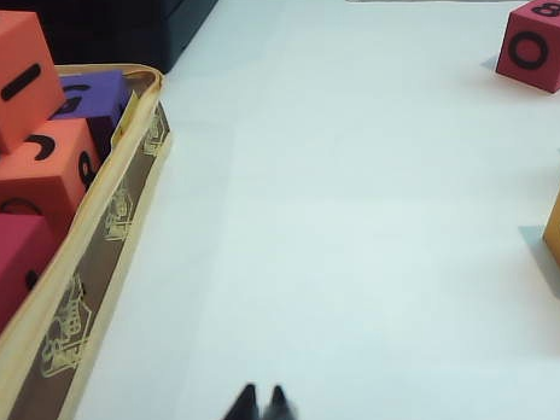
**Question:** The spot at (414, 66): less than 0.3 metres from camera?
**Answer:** nope

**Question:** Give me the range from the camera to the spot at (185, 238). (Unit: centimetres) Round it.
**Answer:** 30 centimetres

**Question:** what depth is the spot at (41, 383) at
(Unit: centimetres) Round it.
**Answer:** 21 centimetres

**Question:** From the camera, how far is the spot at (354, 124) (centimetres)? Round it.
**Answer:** 38 centimetres

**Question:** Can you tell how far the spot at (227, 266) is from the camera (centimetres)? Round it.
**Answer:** 28 centimetres

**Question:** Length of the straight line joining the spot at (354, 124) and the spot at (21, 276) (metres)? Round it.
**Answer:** 0.24 metres

